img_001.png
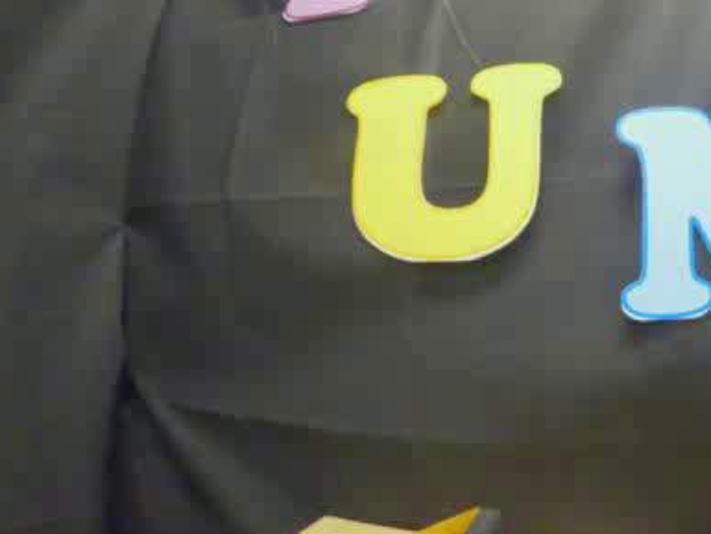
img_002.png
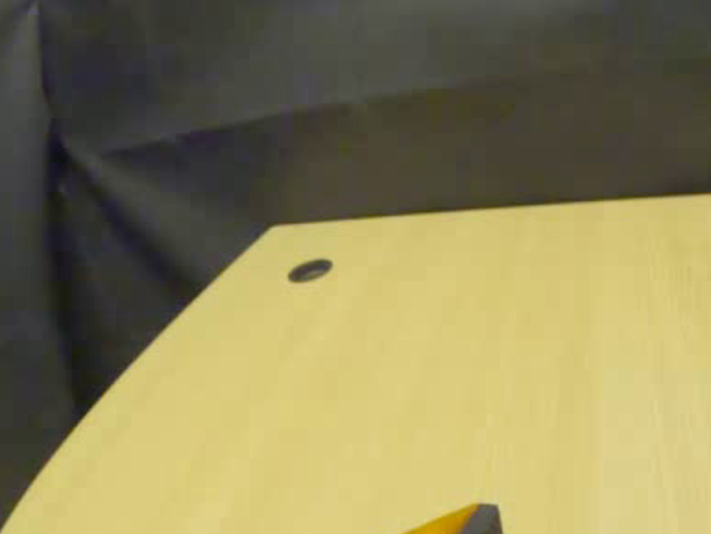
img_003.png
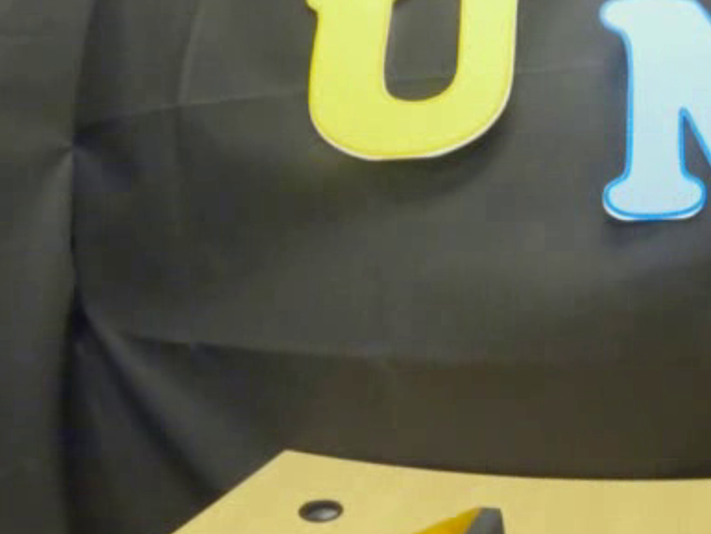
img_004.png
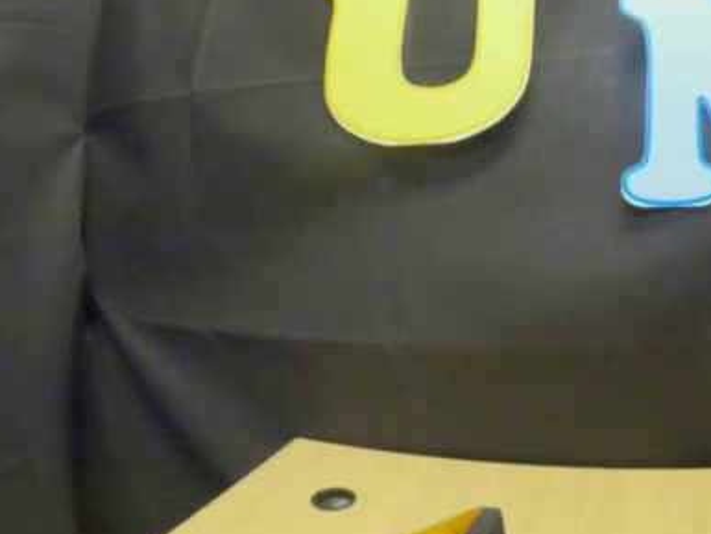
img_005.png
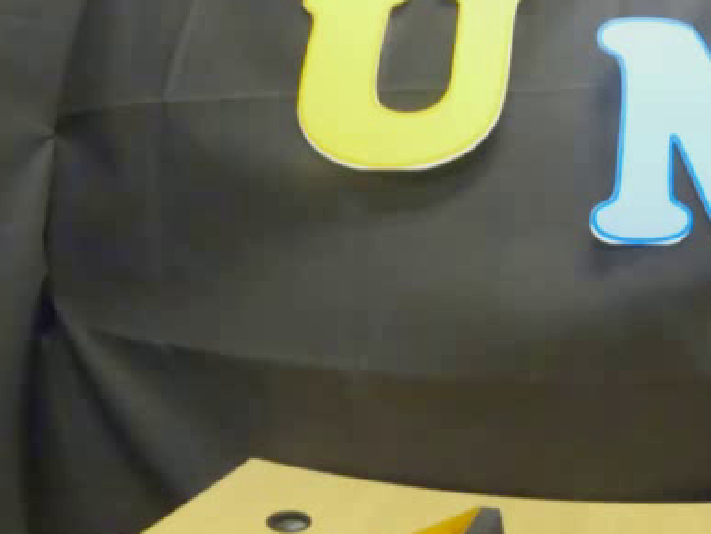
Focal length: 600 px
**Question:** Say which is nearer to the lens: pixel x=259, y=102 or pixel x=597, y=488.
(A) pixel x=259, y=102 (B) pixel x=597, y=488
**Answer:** B

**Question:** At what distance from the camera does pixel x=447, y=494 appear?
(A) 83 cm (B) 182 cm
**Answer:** A

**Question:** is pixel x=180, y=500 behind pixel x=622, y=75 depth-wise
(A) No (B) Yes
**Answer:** B

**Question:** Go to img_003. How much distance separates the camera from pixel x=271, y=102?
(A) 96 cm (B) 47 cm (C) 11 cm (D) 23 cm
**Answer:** A

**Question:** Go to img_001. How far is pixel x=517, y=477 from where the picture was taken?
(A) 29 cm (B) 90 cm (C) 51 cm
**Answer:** B

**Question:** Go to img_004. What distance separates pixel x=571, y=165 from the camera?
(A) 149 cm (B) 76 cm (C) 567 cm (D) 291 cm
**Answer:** B

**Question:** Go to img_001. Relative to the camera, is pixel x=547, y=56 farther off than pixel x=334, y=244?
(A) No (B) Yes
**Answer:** A

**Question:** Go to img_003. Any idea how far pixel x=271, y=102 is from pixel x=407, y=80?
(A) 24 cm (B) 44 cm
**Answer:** A

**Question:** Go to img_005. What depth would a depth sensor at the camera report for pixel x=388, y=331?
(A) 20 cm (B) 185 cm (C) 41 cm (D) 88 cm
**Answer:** D

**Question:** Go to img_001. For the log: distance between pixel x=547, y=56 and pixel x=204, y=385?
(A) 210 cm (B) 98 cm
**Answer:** B

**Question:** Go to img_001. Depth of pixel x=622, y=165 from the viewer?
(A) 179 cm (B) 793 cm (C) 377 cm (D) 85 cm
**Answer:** D

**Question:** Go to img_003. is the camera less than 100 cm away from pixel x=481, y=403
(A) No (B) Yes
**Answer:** B

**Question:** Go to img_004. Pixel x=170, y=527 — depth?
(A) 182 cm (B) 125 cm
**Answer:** B

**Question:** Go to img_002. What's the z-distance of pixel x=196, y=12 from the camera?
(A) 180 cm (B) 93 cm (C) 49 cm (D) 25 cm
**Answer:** B

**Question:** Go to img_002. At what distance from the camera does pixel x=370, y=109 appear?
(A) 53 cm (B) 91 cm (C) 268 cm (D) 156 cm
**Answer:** B

